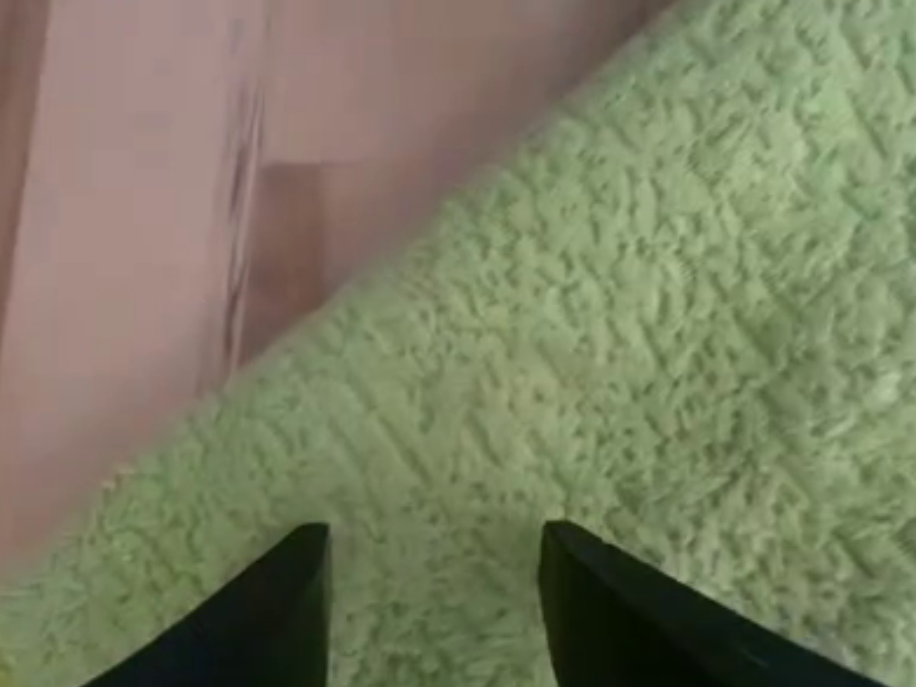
1. How far in the gripper's pointing direction does the lime green microfiber towel near (729, 338) lie beyond the fingertips? Use m.
0.009
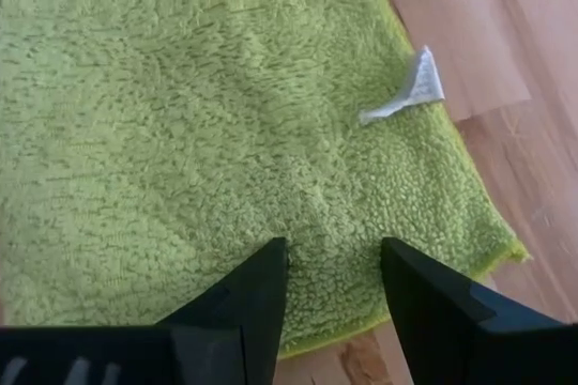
2. How far in the gripper's pointing direction does the small white tag near (421, 90) lie beyond the fingertips? Use m.
0.031
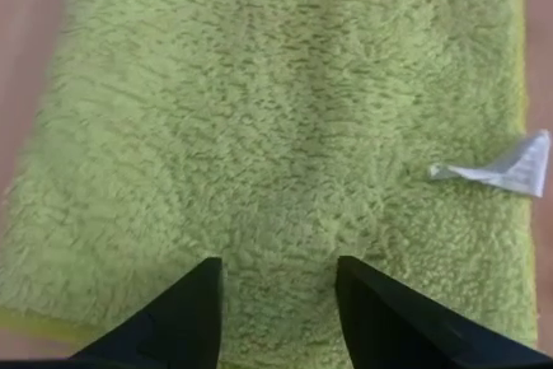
3. How far in the gripper's pointing direction does the lime green microfiber towel near (261, 99) lie beyond the fingertips? Use m.
0.027
